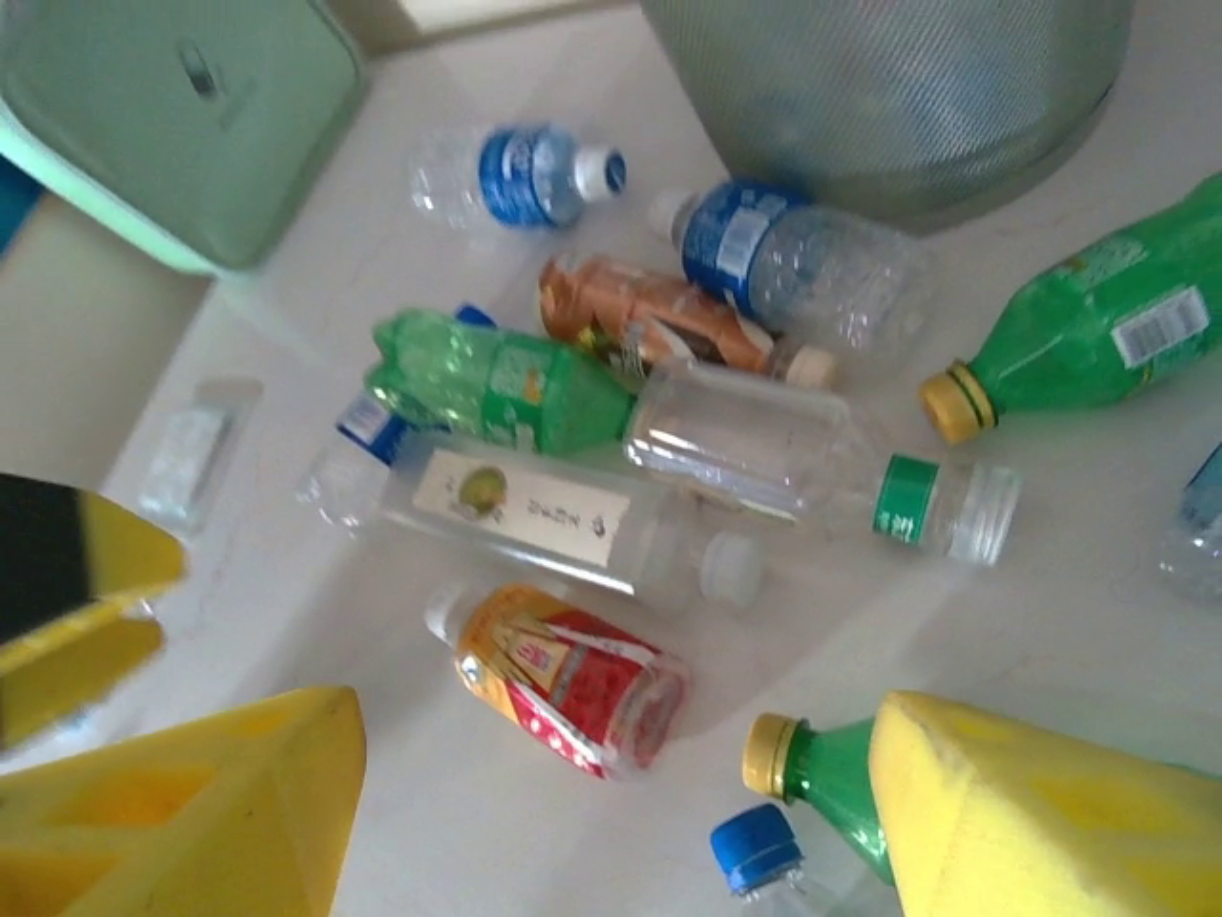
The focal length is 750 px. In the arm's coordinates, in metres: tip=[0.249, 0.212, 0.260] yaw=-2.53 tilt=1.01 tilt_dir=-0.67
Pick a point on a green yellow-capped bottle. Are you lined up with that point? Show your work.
Green yellow-capped bottle: at (812, 767)
Going straight down, the gripper lands at: (858, 803)
Error right in the picture: about -0.015 m
Error up in the picture: about 0.013 m
Picture right, in the arm's axes = (cos(yaw), sin(yaw)) = (cos(-2.53), sin(-2.53)) = (-0.819, -0.574)
Picture up, in the arm's axes = (-sin(yaw), cos(yaw)) = (0.574, -0.819)
Move = error right * picture right + error up * picture up = -0.015 * (-0.819, -0.574) + 0.013 * (0.574, -0.819) = (0.020, -0.002) m
Goal = tip + move = (0.249, 0.212) + (0.020, -0.002) = (0.269, 0.210) m
Length of the move = sqrt(0.020^2 + (-0.002)^2) = 0.02010 m
Lined up (within 0.02 m)? 0.02010 >= 0.02, so no
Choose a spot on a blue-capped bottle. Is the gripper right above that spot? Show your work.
Blue-capped bottle: at (764, 849)
Going straight down, the gripper lands at: (858, 803)
Error right in the picture: about -0.036 m
Error up in the picture: about -0.014 m
Picture right, in the arm's axes = (cos(yaw), sin(yaw)) = (cos(-2.53), sin(-2.53)) = (-0.819, -0.574)
Picture up, in the arm's axes = (-sin(yaw), cos(yaw)) = (0.574, -0.819)
Move = error right * picture right + error up * picture up = -0.036 * (-0.819, -0.574) + (-0.014) * (0.574, -0.819) = (0.021, 0.032) m
Goal = tip + move = (0.249, 0.212) + (0.021, 0.032) = (0.270, 0.244) m
Length of the move = sqrt(0.021^2 + 0.032^2) = 0.038 m
Lined up (within 0.02 m)? 0.038 >= 0.02, so no
